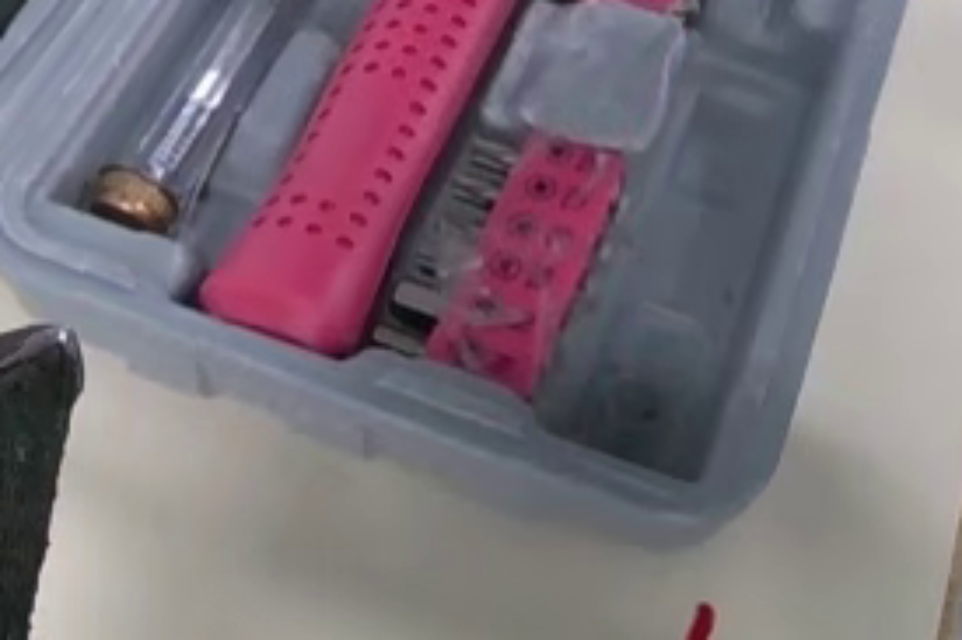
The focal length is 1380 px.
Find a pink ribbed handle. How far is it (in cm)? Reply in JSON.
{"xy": [299, 278], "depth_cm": 19.5}
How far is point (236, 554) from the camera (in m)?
0.191
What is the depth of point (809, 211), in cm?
21.4
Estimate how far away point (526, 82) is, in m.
0.226
